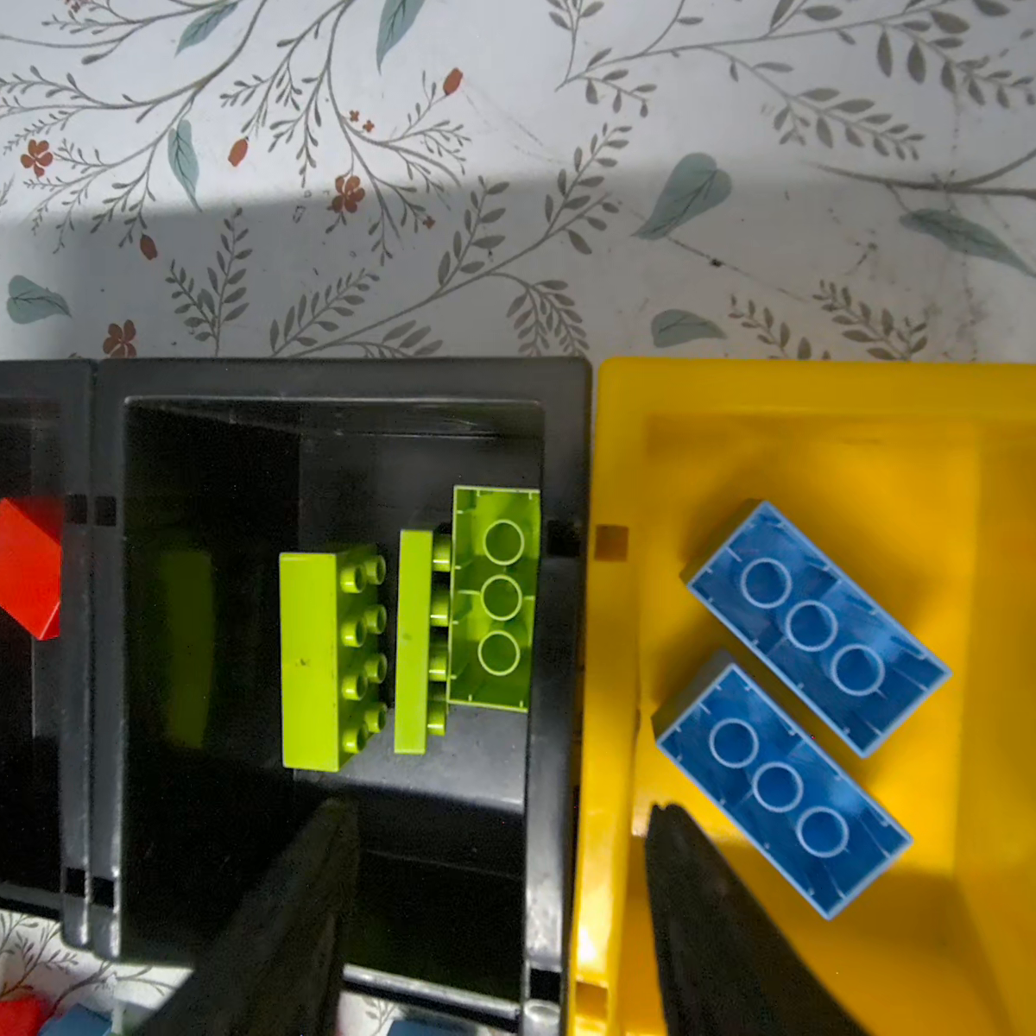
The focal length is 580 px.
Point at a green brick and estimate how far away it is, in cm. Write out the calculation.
Location: (334, 666)
Opposite edges: (332, 553), (336, 770)
Size in the image = √((336 − 332)² + (770 − 553)²) = 217 px
Physical size ≈ 6.3 cm
Distance from the camera = focal length × physical size / size in the image = 580 × 6.3 / 217 = 16.8 cm
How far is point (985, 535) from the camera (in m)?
0.17
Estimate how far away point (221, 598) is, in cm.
17.4
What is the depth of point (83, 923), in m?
0.15
